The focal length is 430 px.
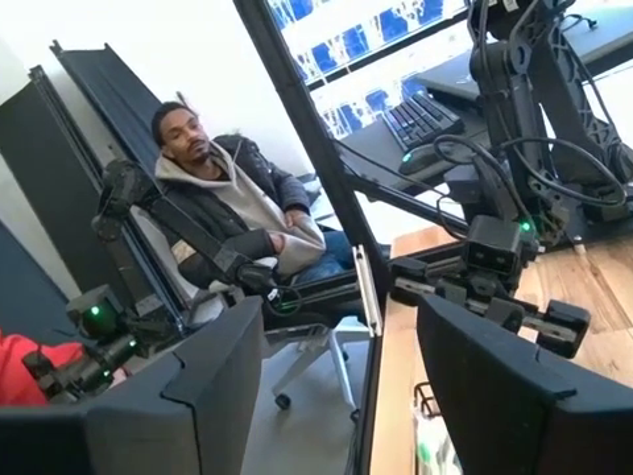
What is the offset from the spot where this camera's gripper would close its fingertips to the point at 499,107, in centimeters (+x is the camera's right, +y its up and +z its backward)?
(19.4, 16.2, -36.4)

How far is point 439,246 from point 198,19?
284.5cm

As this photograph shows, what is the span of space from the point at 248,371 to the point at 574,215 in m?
0.719

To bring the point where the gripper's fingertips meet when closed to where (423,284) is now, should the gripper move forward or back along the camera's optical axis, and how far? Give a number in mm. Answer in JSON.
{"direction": "forward", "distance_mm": 350}

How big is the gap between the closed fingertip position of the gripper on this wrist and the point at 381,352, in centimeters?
56.7

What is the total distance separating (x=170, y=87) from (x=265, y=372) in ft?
7.239

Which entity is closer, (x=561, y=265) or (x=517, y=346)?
(x=517, y=346)

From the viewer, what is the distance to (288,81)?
0.604 meters

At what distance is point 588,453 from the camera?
5.3 centimetres

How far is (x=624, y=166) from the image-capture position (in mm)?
589

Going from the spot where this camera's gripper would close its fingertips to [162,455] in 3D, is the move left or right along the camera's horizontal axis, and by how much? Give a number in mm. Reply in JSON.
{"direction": "left", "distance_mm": 26}

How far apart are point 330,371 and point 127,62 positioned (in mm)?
2551

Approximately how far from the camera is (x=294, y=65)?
23.63 inches

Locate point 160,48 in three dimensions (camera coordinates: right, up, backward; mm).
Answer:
(-1118, 1354, -3001)

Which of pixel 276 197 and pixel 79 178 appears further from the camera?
pixel 79 178

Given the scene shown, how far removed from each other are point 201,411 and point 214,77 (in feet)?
10.914

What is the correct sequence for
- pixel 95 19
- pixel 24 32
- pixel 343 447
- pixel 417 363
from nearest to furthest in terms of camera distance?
pixel 417 363 → pixel 343 447 → pixel 24 32 → pixel 95 19

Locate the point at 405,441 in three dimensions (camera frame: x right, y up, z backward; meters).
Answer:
(0.105, -0.242, -0.505)

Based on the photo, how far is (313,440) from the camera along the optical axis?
1607mm

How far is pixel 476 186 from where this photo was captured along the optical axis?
451 millimetres

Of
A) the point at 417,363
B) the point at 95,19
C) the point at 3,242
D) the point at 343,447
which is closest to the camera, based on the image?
the point at 417,363

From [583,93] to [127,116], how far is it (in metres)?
2.481

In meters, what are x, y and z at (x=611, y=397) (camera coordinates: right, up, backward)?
(0.040, -0.022, -0.059)

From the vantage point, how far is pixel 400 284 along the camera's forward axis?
0.476 meters

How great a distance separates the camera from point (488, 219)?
0.407 m

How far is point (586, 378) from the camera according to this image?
65mm

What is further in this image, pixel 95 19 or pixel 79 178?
pixel 95 19
